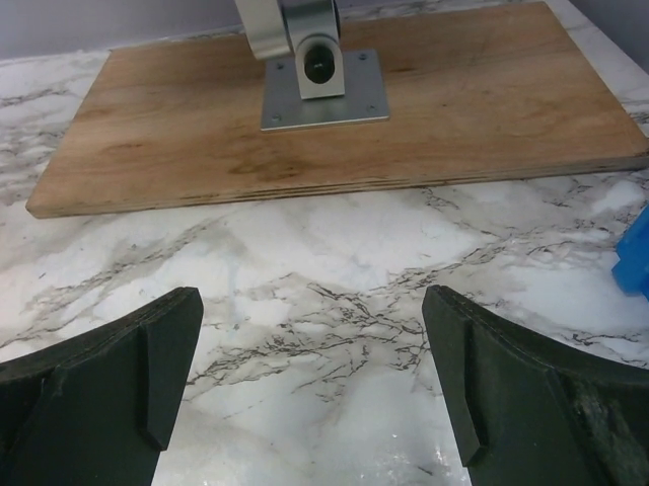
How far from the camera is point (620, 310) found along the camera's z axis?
0.213 meters

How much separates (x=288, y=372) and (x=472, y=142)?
20.0 cm

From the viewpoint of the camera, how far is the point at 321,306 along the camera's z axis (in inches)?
9.13

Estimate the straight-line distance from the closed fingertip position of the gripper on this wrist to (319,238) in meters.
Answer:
0.114

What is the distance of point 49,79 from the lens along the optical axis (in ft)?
1.370

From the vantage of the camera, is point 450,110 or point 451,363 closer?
point 451,363

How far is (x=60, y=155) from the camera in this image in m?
0.317

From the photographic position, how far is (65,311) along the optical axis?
0.808 feet

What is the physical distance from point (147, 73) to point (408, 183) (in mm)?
279

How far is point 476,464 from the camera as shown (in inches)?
4.03

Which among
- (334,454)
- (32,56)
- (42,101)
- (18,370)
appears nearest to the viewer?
(18,370)

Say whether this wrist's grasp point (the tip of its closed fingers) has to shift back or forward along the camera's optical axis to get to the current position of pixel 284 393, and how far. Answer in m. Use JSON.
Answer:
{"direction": "forward", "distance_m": 0.056}

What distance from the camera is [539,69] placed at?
323mm

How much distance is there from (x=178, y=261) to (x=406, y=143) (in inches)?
7.00

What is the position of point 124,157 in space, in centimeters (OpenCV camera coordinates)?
(-15.8, -6.8, 30.8)

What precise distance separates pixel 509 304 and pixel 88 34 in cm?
52.3

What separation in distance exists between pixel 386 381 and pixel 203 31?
1.444ft

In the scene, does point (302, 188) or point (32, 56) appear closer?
point (302, 188)

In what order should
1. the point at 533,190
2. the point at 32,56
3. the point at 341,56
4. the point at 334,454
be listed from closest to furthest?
the point at 334,454 < the point at 533,190 < the point at 341,56 < the point at 32,56

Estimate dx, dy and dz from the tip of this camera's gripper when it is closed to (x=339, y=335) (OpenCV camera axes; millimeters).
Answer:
(13, 30, 71)

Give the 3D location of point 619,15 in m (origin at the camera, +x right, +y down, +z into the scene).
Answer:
(0.285, -0.224, 0.385)

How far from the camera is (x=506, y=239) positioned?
246 mm

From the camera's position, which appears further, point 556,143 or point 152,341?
point 556,143

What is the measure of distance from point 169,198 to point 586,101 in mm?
315

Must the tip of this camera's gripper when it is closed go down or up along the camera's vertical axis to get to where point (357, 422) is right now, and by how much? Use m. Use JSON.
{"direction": "down", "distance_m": 0.067}

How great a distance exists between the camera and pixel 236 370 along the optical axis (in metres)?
0.214

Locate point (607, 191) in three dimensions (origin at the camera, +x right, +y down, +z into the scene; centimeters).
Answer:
(18.6, -3.5, 26.0)
